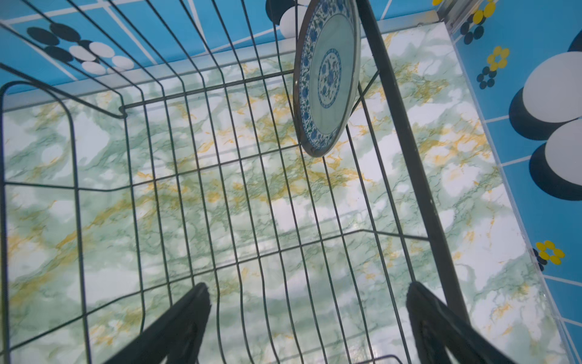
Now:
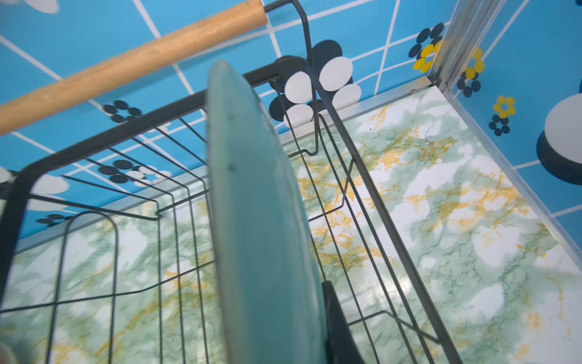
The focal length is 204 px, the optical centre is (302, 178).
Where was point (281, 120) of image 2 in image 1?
[277, 23]
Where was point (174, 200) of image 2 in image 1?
[143, 97]
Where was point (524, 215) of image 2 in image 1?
[485, 158]
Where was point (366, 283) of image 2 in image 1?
[347, 200]
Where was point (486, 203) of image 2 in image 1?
[460, 144]
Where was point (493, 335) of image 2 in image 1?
hidden
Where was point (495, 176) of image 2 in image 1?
[472, 122]
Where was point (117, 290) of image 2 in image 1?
[79, 184]
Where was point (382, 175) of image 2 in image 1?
[377, 105]
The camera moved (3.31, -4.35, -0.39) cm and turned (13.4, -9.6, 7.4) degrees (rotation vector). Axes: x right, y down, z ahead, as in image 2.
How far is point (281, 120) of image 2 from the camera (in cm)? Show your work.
In image 1: (277, 23)
Lens distortion: small, but non-square pixels can throw off triangulation
Depth ≈ 35.9 cm
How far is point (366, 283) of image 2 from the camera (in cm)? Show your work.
In image 1: (347, 200)
Lens distortion: small, but non-square pixels can throw off triangulation
Depth ≈ 25.4 cm
